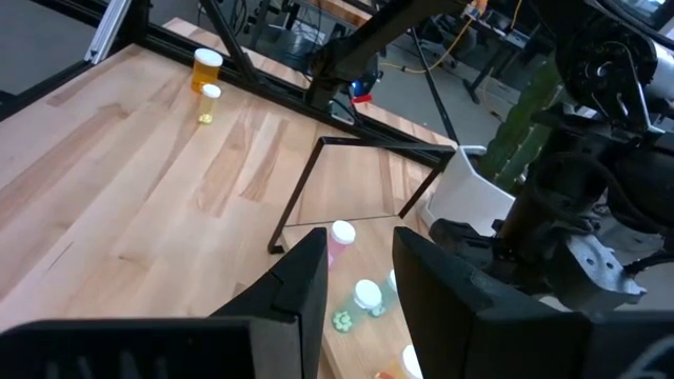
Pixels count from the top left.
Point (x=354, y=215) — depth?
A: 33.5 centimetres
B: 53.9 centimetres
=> B
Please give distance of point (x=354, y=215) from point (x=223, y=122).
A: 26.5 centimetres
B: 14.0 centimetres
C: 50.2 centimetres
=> A
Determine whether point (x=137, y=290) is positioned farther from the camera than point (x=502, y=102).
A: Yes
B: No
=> B
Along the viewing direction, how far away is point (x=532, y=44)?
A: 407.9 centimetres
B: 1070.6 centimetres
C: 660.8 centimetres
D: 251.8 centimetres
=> A
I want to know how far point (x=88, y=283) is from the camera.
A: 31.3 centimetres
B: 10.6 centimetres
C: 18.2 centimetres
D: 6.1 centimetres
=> A
